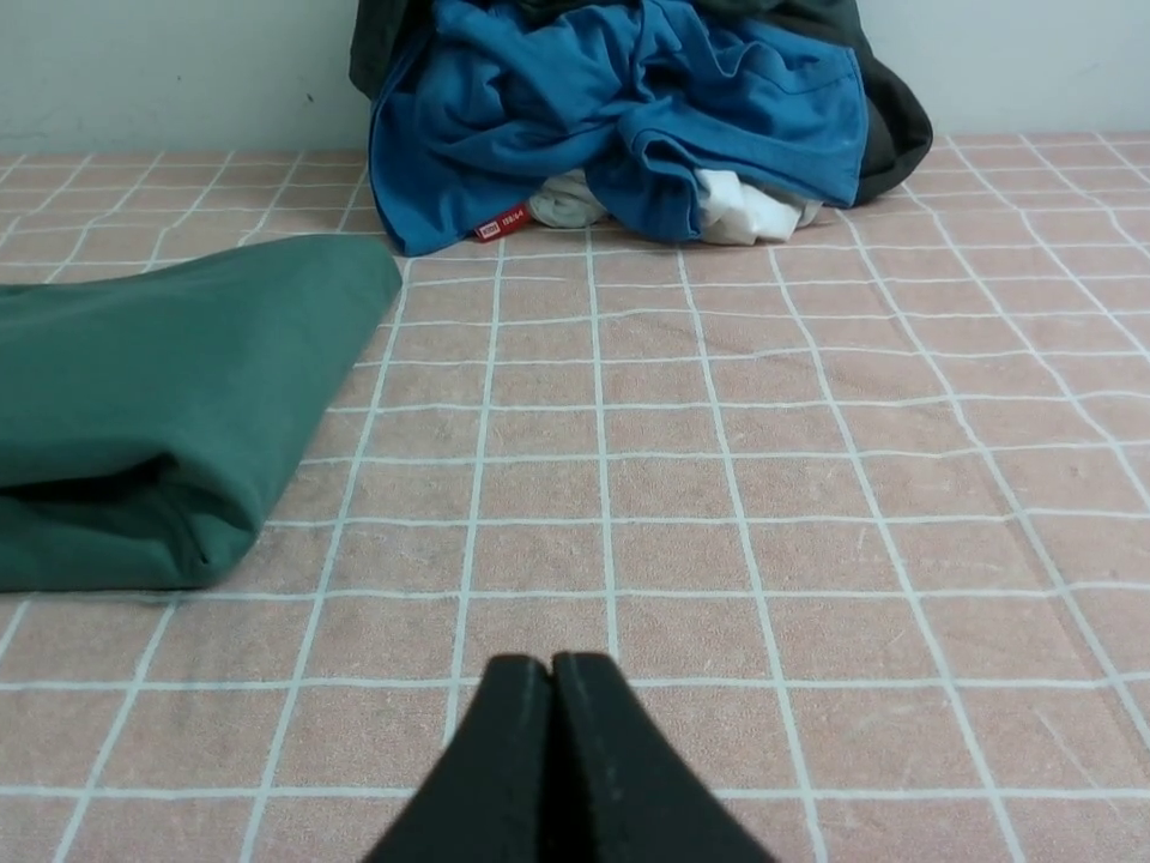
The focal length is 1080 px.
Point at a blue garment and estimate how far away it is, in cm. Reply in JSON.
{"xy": [639, 94], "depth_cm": 58.0}
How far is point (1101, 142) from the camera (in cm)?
70.9
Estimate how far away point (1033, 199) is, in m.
0.64
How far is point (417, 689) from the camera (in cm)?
33.3
